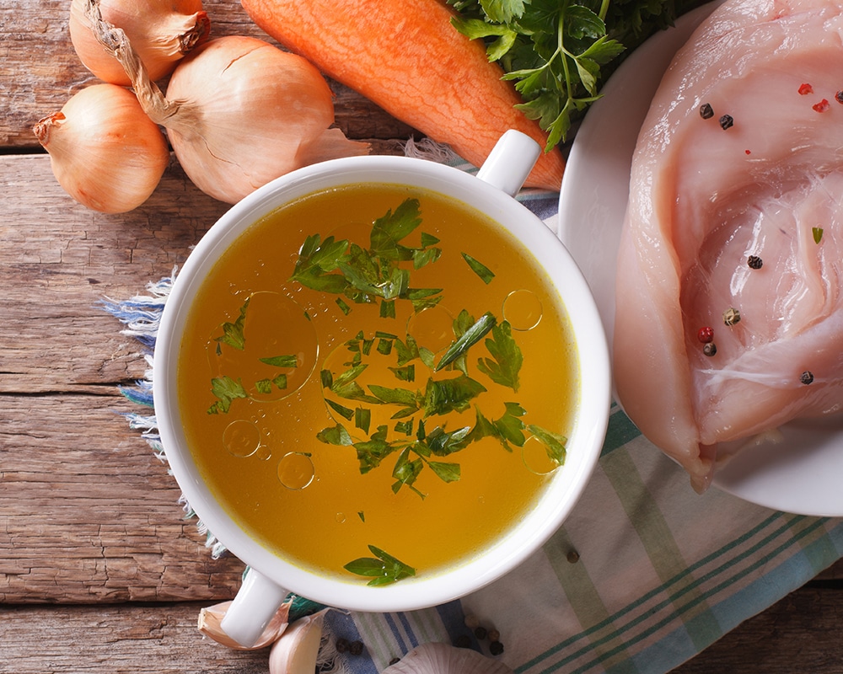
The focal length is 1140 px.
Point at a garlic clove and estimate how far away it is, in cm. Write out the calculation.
Position in the image: (223, 639)
Edges: (198, 625), (286, 628)
Size in the image = √((286 − 198)² + (628 − 625)²) = 88 px
Real size ≈ 2.6 cm
Depth = focal length × real size ÷ size in the image = 1140 × 2.6 ÷ 88 = 33.7 cm
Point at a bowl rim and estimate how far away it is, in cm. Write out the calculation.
Position in the image: (577, 438)
Edges: (244, 199), (530, 553)
Size in the image = √((530 − 244)² + (553 − 199)²) = 455 px
Real size ≈ 11.3 cm
Depth = focal length × real size ÷ size in the image = 1140 × 11.3 ÷ 455 = 28.3 cm
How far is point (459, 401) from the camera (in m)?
0.286
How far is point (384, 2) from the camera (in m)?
0.330
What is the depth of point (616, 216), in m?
0.318
